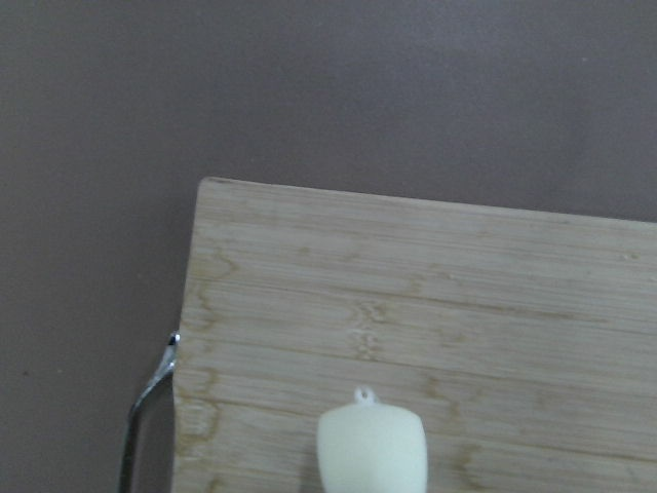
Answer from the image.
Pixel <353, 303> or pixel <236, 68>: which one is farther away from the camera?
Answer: pixel <236, 68>
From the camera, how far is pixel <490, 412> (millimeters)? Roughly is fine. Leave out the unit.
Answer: 176
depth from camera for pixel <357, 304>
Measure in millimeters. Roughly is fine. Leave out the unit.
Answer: 182
